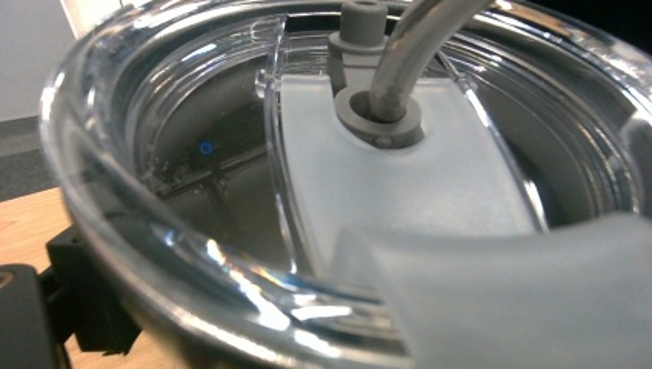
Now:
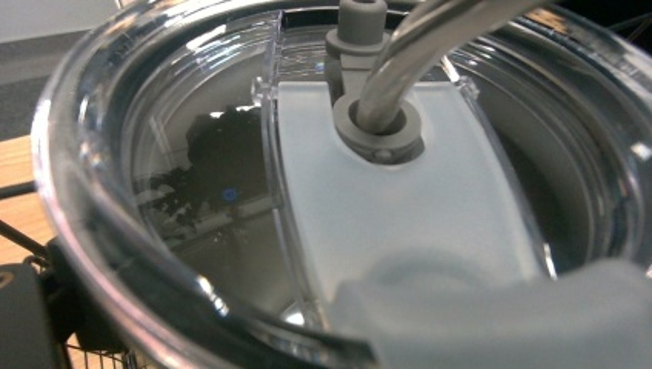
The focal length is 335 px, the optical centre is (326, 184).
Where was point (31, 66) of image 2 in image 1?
[8, 144]
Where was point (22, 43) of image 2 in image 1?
[1, 125]
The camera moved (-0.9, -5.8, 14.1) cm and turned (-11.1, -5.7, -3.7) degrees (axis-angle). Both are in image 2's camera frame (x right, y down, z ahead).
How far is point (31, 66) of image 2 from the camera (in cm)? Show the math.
Same point in image 1: (8, 144)
Lens distortion: small
Without the rotation = (8, 144) rotated by (11.1, 5.7, 3.7) degrees = (58, 63)
Parallax in x = 58 - 31 = 27 px
Pixels from centre = 58 - 326 = -268 px
Depth = (focal length * move right - pixels from centre * move ahead) / parallax = (335 * (-0.9) - (-268) * 14.1) / 27 = (-301.5 - (-3778.8)) / 27 = 3477.3 / 27 = 128.8 cm
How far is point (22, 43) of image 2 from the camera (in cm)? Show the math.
Same point in image 1: (1, 125)
Lens distortion: small
Without the rotation = (1, 125) rotated by (11.1, 5.7, 3.7) degrees = (50, 43)
Parallax in x = 50 - 22 = 28 px
Pixels from centre = 50 - 326 = -276 px
Depth = (focal length * move right - pixels from centre * move ahead) / parallax = (335 * (-0.9) - (-276) * 14.1) / 28 = (-301.5 - (-3891.6)) / 28 = 3590.1 / 28 = 128.2 cm
